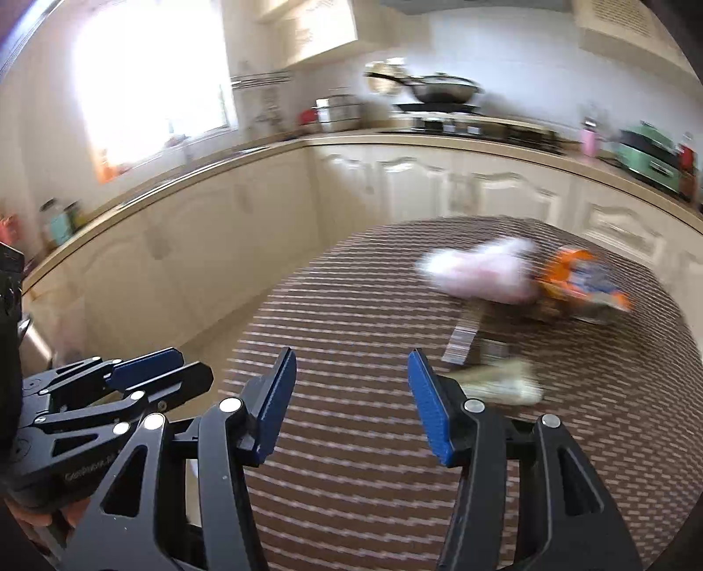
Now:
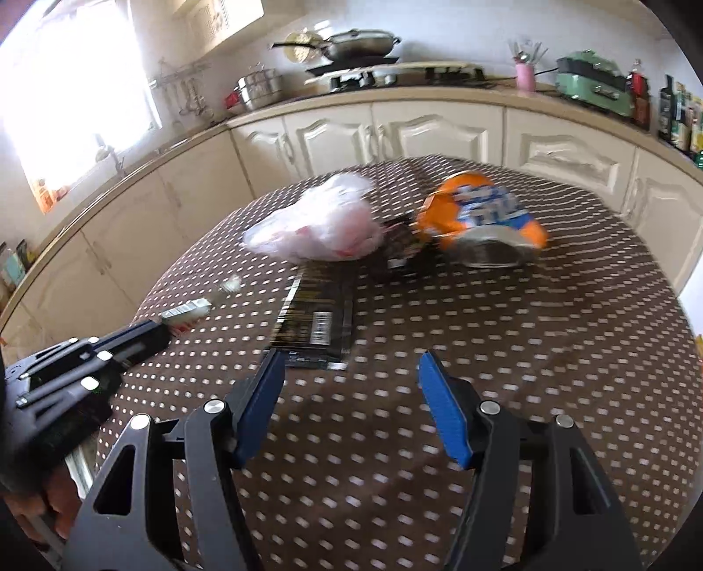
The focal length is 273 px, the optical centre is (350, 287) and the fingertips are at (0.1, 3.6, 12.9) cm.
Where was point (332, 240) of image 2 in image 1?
[512, 287]
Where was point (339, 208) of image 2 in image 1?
[515, 262]
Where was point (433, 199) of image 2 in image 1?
[556, 265]
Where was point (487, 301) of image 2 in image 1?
[587, 348]
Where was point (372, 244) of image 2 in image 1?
[532, 296]
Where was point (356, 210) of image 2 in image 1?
[523, 266]
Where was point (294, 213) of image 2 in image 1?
[471, 257]
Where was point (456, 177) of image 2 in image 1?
[572, 249]
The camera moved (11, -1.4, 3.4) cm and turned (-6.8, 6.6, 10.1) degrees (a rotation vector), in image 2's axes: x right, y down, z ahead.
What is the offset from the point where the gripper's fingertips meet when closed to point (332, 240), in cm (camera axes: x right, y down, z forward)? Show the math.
Match in image 1: (512, 287)
Lens distortion: too large to triangulate
Depth ≈ 16.8 cm
Right of the camera = (x - centre x) * depth / focal length = (332 - 350) * 16.8 / 273 = -1.1 cm
Down from the camera = (y - centre y) * depth / focal length = (240 - 287) * 16.8 / 273 = -2.9 cm
From the fingertips = (right, down, depth) - fingertips = (-1.1, -2.9, 16.8) - (0.1, 3.6, 12.9) = (-1.2, -6.5, 3.9) cm
Between the fingers? no
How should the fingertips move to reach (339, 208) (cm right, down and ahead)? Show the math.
Match in image 1: (515, 262)
Lens distortion: too large to triangulate
Depth ≈ 16.8 cm
Right of the camera = (x - centre x) * depth / focal length = (339 - 350) * 16.8 / 273 = -0.7 cm
Down from the camera = (y - centre y) * depth / focal length = (208 - 287) * 16.8 / 273 = -4.9 cm
From the fingertips = (right, down, depth) - fingertips = (-0.7, -4.9, 16.8) - (0.1, 3.6, 12.9) = (-0.8, -8.5, 3.9) cm
Between the fingers? no
